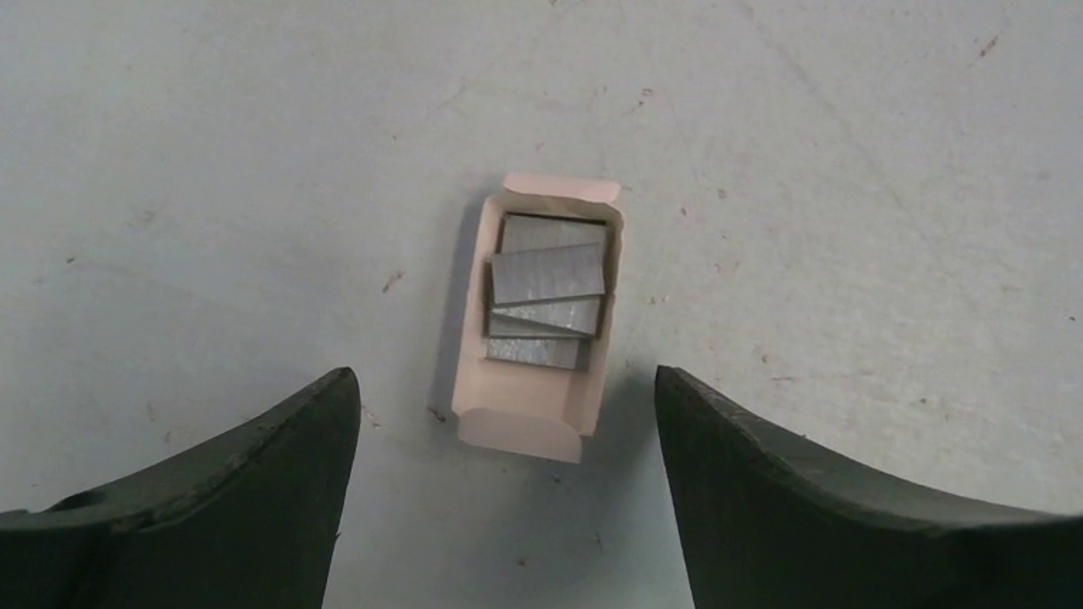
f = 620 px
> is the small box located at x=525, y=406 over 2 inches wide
no
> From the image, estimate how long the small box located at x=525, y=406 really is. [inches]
2.6
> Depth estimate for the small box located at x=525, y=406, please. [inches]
6.1
